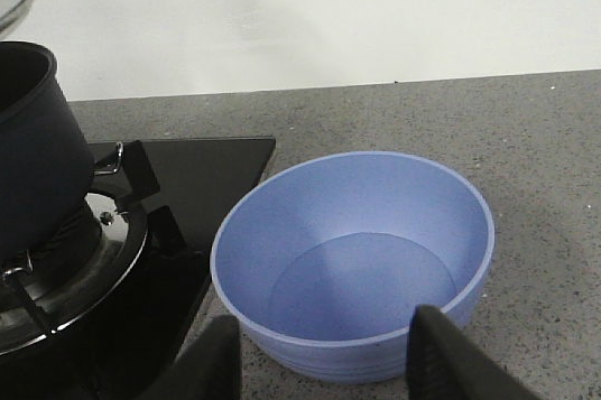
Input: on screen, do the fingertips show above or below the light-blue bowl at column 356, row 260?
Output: Below
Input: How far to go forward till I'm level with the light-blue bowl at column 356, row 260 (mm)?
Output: Approximately 222 mm
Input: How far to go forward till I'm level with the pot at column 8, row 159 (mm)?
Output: Approximately 198 mm
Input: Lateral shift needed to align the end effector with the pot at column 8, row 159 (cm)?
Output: Left 17 cm
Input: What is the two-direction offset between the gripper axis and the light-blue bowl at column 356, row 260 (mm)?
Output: Right 22 mm, down 90 mm
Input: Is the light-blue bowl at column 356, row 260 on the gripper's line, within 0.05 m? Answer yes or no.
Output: No
